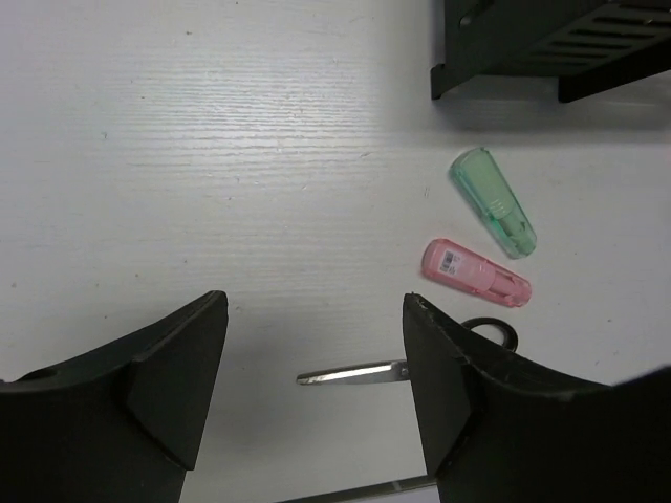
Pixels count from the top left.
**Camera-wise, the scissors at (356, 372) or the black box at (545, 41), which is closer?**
black box

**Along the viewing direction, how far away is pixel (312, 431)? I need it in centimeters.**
27.2

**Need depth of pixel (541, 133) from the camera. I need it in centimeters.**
28.9

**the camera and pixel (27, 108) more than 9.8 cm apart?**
Yes

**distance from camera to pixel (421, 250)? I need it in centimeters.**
27.7

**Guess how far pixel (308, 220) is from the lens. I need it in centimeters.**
25.7

